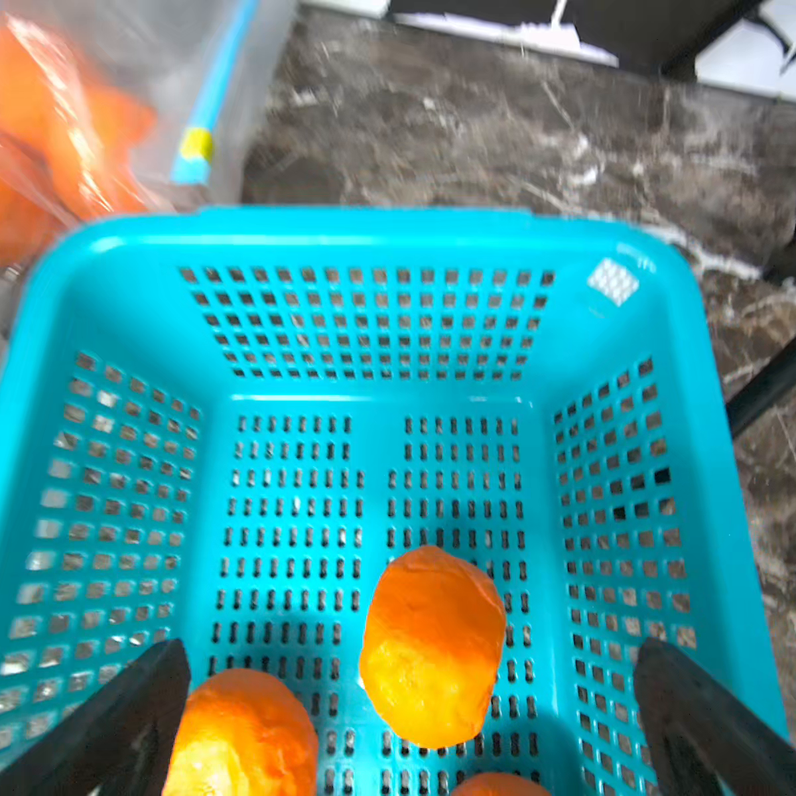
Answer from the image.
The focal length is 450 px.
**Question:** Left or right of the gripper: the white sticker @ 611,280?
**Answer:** right

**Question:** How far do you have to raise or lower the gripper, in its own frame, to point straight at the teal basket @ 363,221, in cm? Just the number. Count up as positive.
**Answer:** 7.1

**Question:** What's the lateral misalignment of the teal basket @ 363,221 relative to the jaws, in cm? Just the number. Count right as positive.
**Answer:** -2.0

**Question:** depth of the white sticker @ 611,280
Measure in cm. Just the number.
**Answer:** 18.7

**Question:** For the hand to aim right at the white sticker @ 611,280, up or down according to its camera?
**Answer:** up

